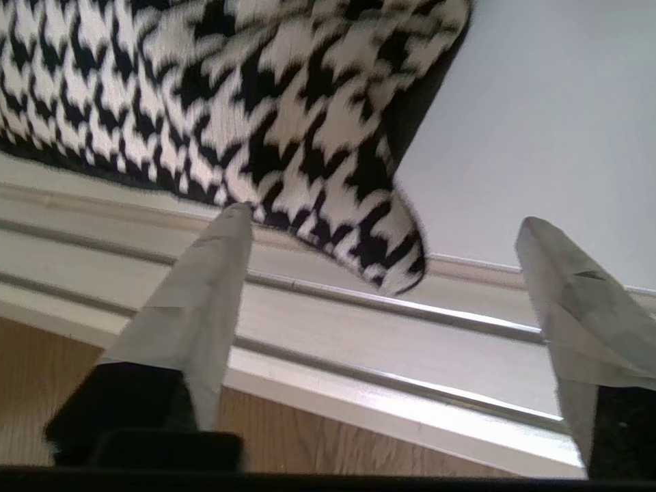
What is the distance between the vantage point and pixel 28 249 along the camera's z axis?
0.349 m

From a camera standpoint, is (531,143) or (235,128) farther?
(531,143)

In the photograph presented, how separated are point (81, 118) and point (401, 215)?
150 mm

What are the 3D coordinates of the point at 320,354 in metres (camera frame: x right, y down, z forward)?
(-0.004, 0.064, 0.263)

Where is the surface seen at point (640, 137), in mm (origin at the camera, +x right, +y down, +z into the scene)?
(149, -52, 202)

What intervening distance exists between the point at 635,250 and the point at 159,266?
28.2 cm

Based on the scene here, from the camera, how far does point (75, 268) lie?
0.332 meters

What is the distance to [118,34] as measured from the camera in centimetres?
15.9

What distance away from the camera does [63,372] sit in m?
0.426

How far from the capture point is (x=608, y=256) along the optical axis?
20.9cm

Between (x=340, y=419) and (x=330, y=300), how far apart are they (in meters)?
0.071

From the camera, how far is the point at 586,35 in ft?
0.677

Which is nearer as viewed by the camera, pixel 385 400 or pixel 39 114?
pixel 39 114

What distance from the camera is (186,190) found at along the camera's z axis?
0.580ft

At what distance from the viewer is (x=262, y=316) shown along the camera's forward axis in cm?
27.7

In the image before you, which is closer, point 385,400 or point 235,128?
point 235,128

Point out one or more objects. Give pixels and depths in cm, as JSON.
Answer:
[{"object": "cushion", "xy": [213, 89], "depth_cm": 13.6}]

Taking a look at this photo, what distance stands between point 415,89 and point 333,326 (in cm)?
15.6
